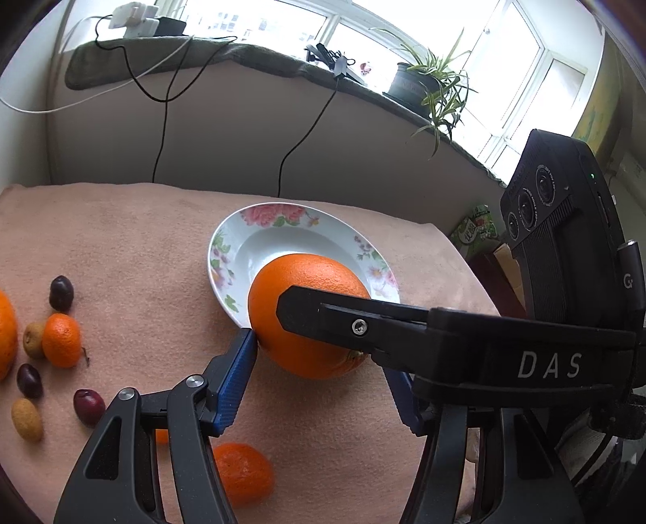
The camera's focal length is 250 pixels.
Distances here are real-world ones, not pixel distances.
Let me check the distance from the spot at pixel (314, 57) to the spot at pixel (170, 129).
0.553 m
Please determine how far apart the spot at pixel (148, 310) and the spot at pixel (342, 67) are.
0.455 m
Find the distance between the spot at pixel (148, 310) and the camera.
0.157 m
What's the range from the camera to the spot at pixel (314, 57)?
0.566 m
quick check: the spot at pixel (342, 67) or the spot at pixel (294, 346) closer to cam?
The spot at pixel (294, 346)
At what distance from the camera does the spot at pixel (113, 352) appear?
0.123 m
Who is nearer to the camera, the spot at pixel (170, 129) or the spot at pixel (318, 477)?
The spot at pixel (318, 477)
